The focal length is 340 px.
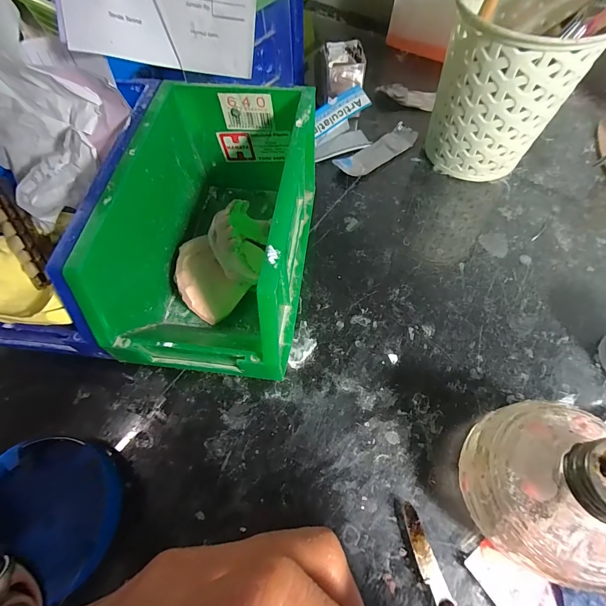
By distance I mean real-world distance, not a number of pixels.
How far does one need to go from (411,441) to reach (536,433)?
66 mm

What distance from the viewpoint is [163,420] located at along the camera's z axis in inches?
8.16

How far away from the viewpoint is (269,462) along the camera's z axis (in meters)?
0.195

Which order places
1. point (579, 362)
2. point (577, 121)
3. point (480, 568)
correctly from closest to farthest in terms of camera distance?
point (480, 568), point (579, 362), point (577, 121)

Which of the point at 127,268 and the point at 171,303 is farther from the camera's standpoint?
the point at 171,303

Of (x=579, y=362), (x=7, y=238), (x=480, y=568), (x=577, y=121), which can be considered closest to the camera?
(x=480, y=568)

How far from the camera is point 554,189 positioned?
284mm

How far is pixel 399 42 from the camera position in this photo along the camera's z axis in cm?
36.6

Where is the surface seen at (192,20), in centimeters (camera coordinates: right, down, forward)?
(-6.6, -16.8, 20.1)

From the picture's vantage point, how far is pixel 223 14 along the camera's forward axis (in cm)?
20.2

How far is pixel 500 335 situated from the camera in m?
0.228

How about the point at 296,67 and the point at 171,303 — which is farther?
the point at 296,67

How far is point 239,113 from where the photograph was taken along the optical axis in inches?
8.99

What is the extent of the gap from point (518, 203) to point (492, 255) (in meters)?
0.061

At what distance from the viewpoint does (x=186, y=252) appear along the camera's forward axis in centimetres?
22.6

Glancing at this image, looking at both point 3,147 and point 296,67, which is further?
point 296,67

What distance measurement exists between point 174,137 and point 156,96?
25 mm

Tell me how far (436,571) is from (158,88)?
0.317 metres

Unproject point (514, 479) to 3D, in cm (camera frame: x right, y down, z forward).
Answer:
(9.3, 7.8, 14.9)

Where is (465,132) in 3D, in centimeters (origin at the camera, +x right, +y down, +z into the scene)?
(12.4, -12.9, 25.6)

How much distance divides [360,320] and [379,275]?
0.041m

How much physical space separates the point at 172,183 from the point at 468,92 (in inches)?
8.42

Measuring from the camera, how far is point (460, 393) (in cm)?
21.0
